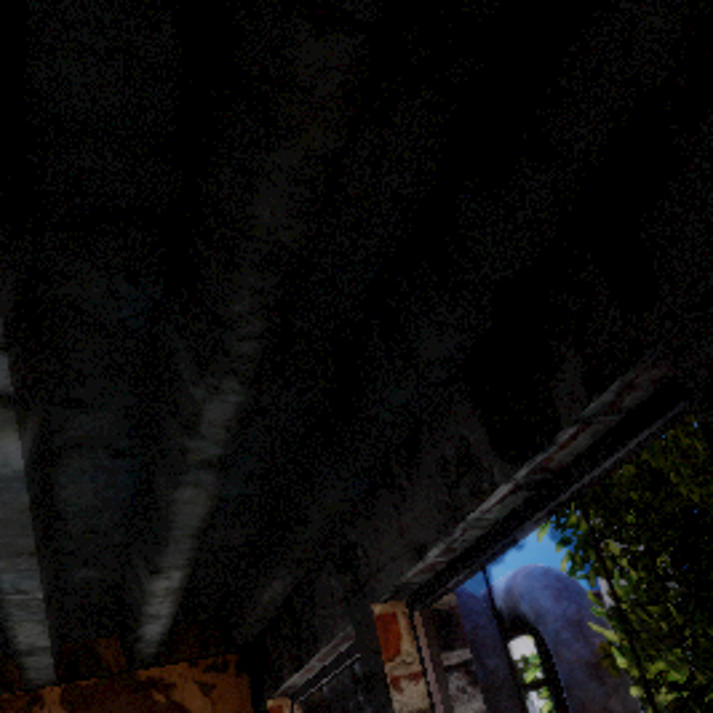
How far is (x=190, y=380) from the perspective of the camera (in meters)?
1.90

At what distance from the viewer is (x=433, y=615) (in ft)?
9.45

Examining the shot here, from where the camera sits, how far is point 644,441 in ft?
5.59

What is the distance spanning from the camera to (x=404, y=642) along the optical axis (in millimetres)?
2813

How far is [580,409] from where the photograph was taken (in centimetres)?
163

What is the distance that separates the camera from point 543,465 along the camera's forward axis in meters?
1.87

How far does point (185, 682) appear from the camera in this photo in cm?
484

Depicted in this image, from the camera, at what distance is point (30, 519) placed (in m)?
2.40

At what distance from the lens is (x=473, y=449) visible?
2.06 meters
